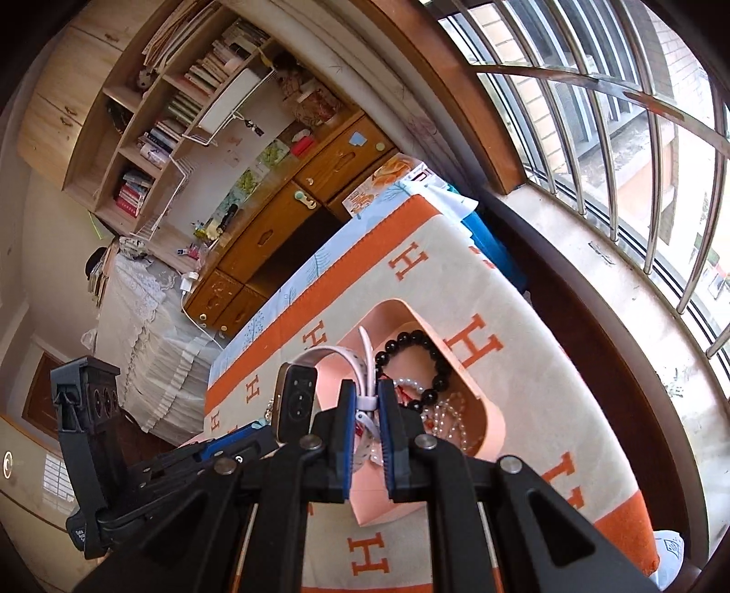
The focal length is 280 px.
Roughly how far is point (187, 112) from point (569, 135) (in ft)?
4.65

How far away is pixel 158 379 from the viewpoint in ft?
4.31

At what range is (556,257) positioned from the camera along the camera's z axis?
0.60 meters

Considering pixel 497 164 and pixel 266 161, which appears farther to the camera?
pixel 266 161

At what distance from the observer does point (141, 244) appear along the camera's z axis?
103.6 centimetres

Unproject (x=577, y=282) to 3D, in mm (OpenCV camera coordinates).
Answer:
(529, -82, 549)

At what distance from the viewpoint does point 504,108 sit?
20.21 inches

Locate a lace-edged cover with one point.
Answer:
(151, 329)

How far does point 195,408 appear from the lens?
1.49 m

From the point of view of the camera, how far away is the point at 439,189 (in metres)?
0.52

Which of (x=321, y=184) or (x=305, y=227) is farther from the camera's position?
(x=305, y=227)

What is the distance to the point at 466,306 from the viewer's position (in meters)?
0.26

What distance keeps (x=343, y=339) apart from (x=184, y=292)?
1.25 meters

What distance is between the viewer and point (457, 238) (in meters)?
0.31

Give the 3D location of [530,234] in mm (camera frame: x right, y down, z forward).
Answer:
(483, -234, 692)

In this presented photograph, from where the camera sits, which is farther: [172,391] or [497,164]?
[172,391]

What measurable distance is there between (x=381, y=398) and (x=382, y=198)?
1.441ft

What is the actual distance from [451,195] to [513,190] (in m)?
0.38
